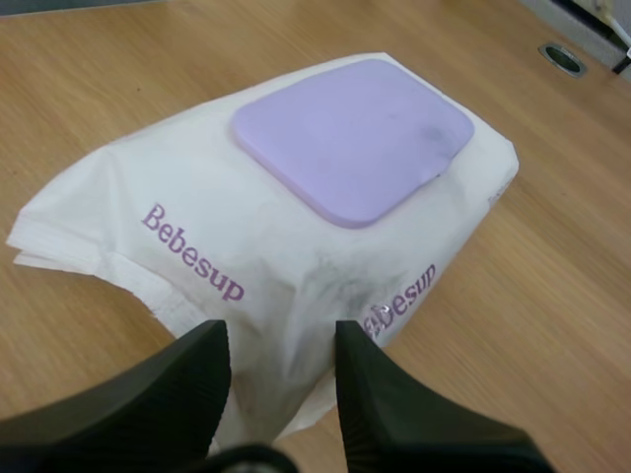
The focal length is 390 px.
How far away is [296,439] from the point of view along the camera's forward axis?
0.15 metres

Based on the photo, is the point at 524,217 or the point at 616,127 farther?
the point at 616,127

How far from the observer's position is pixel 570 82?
46.6cm

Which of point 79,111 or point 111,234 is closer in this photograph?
point 111,234

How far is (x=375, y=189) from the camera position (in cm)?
13.8

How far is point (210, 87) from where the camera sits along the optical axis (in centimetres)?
24.7

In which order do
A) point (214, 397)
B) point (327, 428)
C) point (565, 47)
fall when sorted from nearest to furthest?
point (214, 397)
point (327, 428)
point (565, 47)

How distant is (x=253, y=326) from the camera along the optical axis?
0.393 ft

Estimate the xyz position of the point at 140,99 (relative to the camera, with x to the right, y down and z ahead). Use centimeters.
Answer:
(-10.5, -7.9, 22.0)

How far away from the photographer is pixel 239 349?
12.3 cm

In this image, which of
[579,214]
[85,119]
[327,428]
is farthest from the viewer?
[579,214]

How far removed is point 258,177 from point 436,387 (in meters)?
0.13

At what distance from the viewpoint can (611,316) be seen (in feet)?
0.85

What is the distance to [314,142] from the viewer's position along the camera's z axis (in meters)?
0.14

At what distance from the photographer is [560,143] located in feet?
1.22

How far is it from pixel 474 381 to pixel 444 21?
0.40 m

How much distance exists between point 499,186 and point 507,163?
0.63 inches

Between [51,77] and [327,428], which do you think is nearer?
[327,428]

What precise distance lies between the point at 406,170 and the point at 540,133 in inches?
11.49

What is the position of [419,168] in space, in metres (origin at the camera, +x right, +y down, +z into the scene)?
(0.038, -0.027, 0.152)

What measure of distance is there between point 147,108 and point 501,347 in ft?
0.80

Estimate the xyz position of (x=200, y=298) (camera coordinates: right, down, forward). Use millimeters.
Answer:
(-40, 20, 125)

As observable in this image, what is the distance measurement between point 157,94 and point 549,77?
44.4 cm
